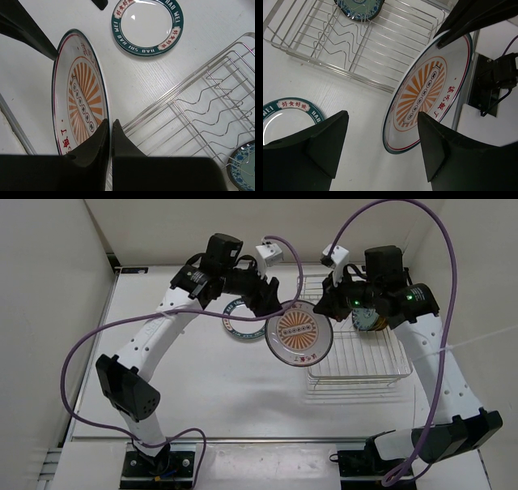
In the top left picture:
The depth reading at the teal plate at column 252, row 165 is 39 cm.
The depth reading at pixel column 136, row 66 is 47 cm.
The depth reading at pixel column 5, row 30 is 15 cm.
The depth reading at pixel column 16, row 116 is 46 cm.
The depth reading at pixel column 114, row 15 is 47 cm.
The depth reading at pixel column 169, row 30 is 48 cm.
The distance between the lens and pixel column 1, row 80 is 48 cm.
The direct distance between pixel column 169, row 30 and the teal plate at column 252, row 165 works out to 36 cm.
